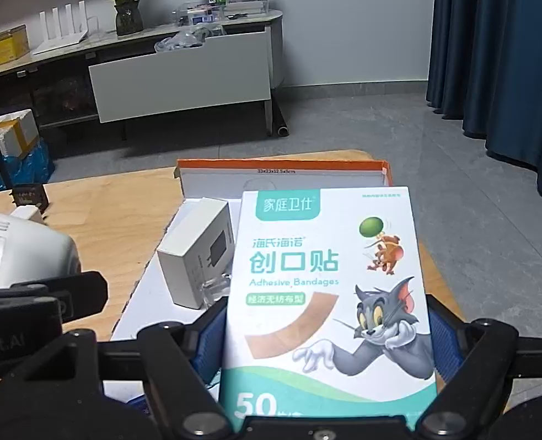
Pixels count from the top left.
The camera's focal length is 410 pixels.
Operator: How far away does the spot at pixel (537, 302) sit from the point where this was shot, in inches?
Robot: 30.0 in
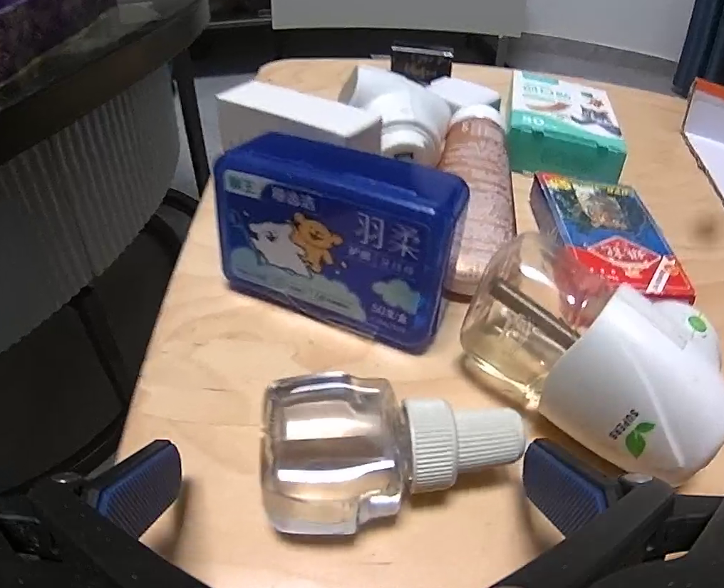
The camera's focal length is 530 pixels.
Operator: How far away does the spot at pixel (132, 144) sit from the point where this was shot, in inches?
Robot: 17.6 in
